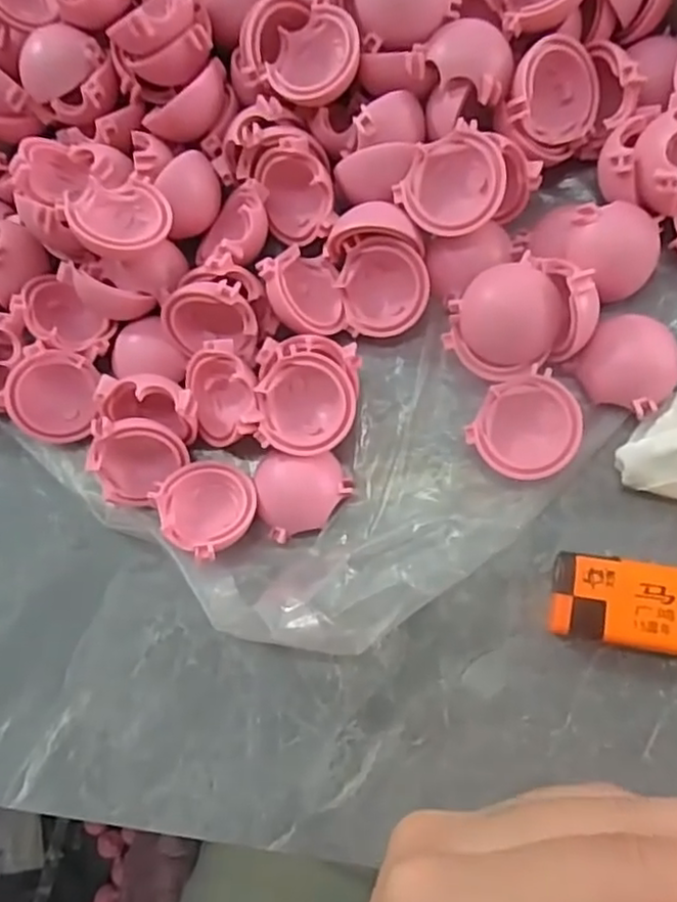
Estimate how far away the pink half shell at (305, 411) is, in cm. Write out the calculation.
Opposite edges: (305, 352), (305, 456)
Real size ≈ 3.1 cm
Apparent size = 456 - 352 = 104 px
Focal length ≈ 680 px
Distance from the camera = focal length × real size / apparent size = 680 × 3.1 / 104 = 20.3 cm
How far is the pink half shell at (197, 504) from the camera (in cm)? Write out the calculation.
Opposite edges: (151, 498), (256, 498)
Real size ≈ 3.2 cm
Apparent size = 256 - 151 = 105 px
Distance from the camera = focal length × real size / apparent size = 680 × 3.2 / 105 = 20.7 cm
